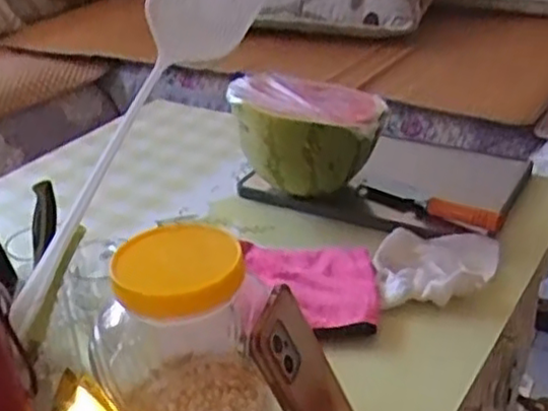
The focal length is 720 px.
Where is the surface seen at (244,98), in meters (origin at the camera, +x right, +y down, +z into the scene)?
(-0.036, -0.128, 0.868)

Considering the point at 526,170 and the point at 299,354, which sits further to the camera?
the point at 526,170

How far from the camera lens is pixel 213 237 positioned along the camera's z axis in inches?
21.34

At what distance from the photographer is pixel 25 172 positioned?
108.2 cm

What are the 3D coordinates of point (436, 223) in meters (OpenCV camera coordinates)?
(0.192, 0.022, 0.845)

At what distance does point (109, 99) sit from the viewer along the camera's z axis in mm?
1791

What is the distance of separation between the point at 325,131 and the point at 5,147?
99.7cm

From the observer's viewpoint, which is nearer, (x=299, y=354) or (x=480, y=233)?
(x=299, y=354)

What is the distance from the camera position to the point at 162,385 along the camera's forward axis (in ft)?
1.928

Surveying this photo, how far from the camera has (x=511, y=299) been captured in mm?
744

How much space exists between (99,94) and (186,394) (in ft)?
4.325

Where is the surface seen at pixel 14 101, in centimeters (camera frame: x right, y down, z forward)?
(-56.1, -22.3, 157.6)

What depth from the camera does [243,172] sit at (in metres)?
1.002

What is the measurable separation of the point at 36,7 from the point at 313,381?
75.63 inches

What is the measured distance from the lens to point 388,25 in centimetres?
160.1

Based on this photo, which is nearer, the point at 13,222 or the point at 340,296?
the point at 340,296

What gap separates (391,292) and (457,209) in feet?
0.504

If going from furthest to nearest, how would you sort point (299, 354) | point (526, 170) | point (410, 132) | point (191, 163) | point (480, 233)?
point (410, 132) → point (191, 163) → point (526, 170) → point (480, 233) → point (299, 354)

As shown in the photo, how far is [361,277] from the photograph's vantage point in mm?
771

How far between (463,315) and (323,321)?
14.6 centimetres

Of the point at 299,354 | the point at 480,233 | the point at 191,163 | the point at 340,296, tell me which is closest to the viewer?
the point at 299,354

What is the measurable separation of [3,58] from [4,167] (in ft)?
1.298

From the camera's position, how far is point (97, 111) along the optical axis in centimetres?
178.8
